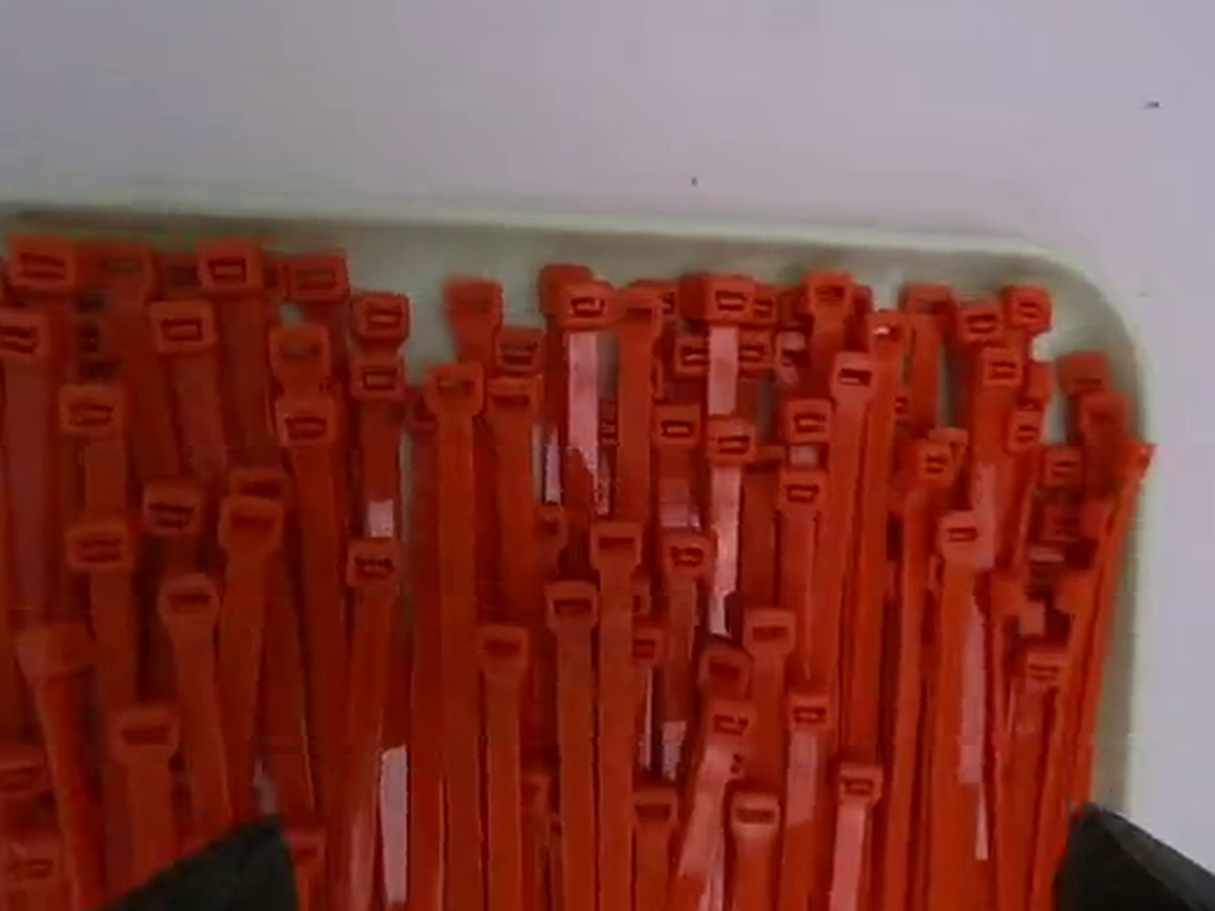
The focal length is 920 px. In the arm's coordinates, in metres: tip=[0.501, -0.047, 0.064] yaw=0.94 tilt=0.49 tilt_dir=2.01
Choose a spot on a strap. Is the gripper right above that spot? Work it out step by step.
Strap: pixel (501, 643)
Spot straight below the gripper: (578, 711)
Offset right in the picture ≈ -0.014 m
Offset up in the picture ≈ 0.014 m
Picture right, in the arm's axes = (cos(yaw), sin(yaw)) = (cos(0.94), sin(0.94)) = (0.590, 0.808)
Picture up, in the arm's axes = (-sin(yaw), cos(yaw)) = (-0.808, 0.590)
Move = offset right * picture right + offset up * picture up = -0.014 * (0.590, 0.808) + 0.014 * (-0.808, 0.590) = (-0.020, -0.003) m
Goal = tip + move = (0.501, -0.047) + (-0.020, -0.003) = (0.481, -0.050) m
Distance to move = sqrt((-0.020)^2 + (-0.003)^2) = 0.02022 m
Lined up (within 0.02 m)? 0.02022 >= 0.02, so no
